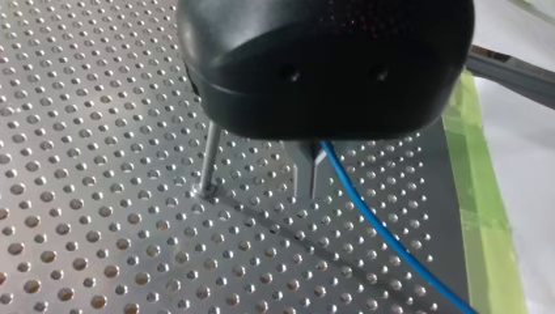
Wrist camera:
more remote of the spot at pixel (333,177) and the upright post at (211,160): The spot at pixel (333,177).
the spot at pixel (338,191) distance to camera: 343 mm.
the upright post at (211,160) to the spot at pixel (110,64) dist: 159 mm.
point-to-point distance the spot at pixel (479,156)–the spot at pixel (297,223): 226 mm.
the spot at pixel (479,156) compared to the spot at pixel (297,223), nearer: The spot at pixel (297,223).
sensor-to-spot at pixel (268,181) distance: 331 mm.
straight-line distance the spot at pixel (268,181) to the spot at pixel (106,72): 176 mm.
